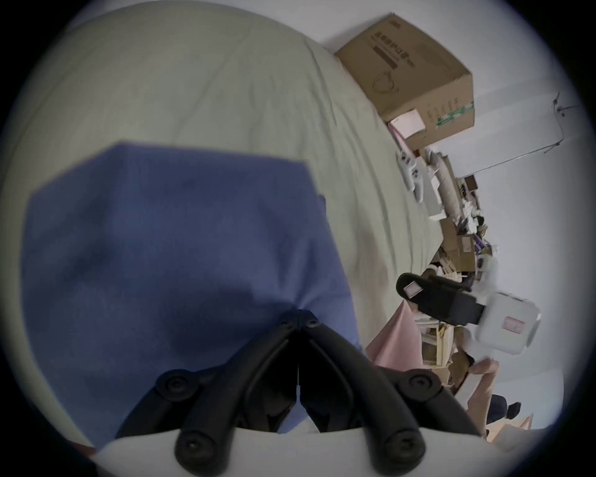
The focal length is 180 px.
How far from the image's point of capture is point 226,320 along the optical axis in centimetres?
10.3

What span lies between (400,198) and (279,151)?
0.339 m

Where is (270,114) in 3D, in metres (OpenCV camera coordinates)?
(-0.033, -0.150, 0.176)

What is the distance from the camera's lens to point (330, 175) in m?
0.211

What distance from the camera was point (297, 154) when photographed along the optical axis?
184 millimetres

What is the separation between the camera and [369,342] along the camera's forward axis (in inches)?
7.66

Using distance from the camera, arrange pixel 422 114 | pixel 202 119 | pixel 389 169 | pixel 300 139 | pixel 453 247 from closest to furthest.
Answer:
pixel 202 119 < pixel 300 139 < pixel 389 169 < pixel 422 114 < pixel 453 247

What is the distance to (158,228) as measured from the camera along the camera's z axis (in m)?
0.090

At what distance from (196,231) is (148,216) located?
0.118 feet

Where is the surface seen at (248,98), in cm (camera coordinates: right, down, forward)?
(-5.8, -16.7, 16.0)

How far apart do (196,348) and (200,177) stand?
0.119 meters

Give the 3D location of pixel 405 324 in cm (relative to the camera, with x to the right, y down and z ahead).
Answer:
(19.8, 15.9, 26.4)

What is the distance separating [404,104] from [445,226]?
1087 mm

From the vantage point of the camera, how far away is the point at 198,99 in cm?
12.1

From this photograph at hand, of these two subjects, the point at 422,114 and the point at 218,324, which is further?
the point at 422,114

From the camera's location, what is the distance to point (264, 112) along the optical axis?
0.560ft

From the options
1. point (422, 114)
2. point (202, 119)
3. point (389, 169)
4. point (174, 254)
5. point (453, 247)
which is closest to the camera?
point (174, 254)

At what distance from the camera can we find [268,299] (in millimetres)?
125

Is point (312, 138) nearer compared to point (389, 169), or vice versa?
point (312, 138)

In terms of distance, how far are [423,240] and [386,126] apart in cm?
47.1

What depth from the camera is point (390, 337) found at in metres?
0.238

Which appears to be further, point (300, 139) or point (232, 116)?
point (300, 139)

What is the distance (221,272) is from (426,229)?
2.108 feet
